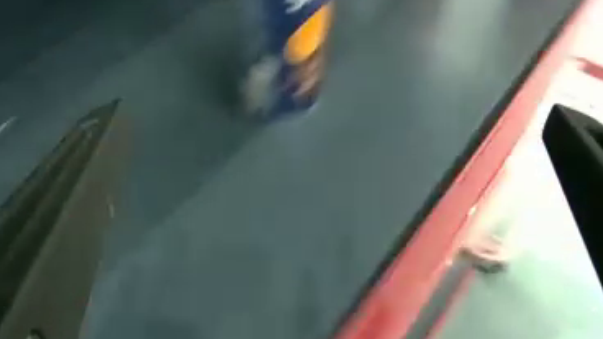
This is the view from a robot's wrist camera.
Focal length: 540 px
In this photo, of the spot at pixel 372,279 and the spot at pixel 46,97, the one closer to the camera is the spot at pixel 372,279.
The distance between the camera and the spot at pixel 330,308 comes out to 0.340 meters.
Looking through the camera, the spot at pixel 359,174 is about 0.402 meters away.
